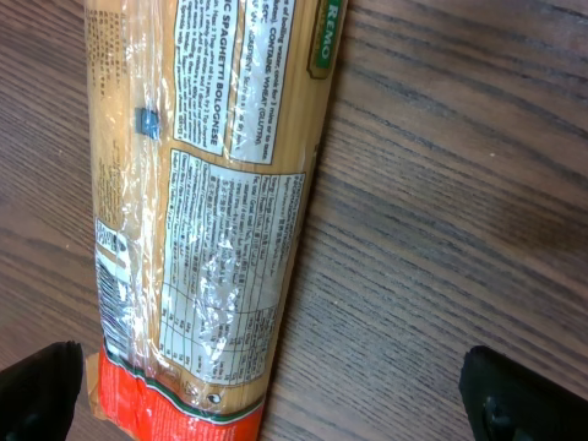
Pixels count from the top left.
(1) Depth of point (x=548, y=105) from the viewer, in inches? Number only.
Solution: 4.1
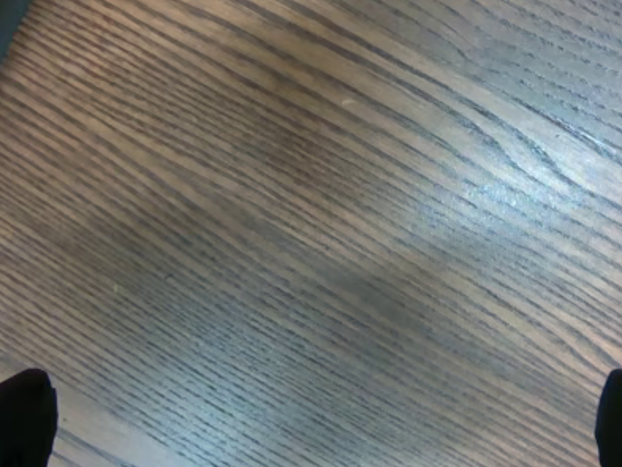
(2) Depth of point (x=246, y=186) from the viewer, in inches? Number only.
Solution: 6.8
